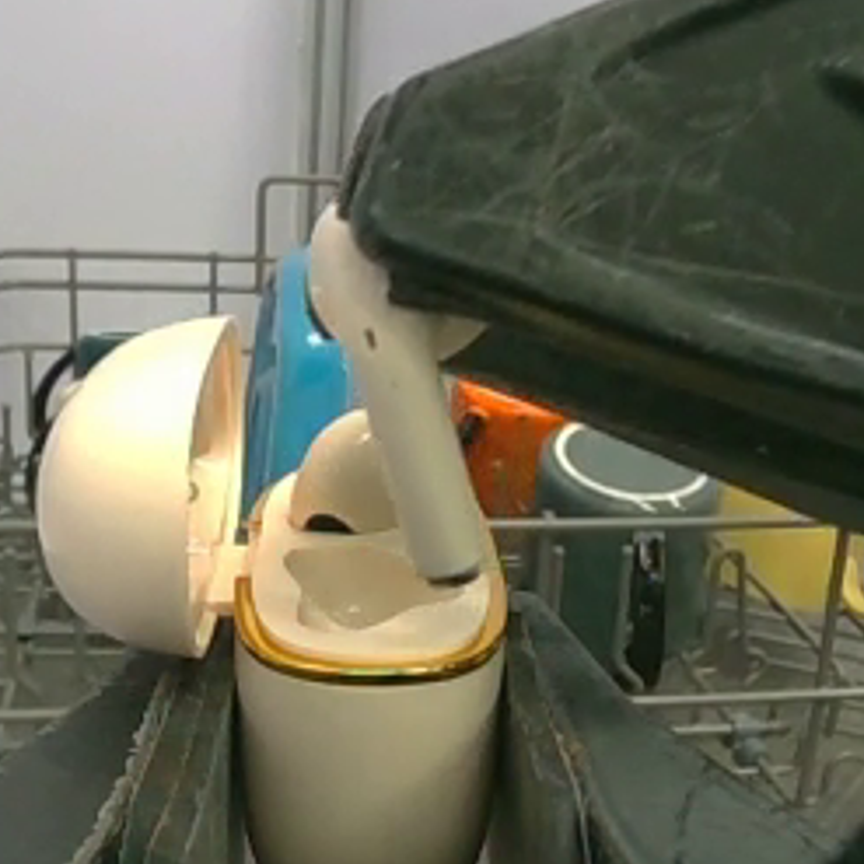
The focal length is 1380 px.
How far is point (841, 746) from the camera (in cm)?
62.7
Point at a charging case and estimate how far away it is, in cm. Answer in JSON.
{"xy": [369, 662], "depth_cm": 10.4}
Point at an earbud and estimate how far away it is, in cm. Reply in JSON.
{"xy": [390, 341], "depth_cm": 9.8}
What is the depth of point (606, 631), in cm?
59.6
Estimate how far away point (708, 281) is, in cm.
9.0
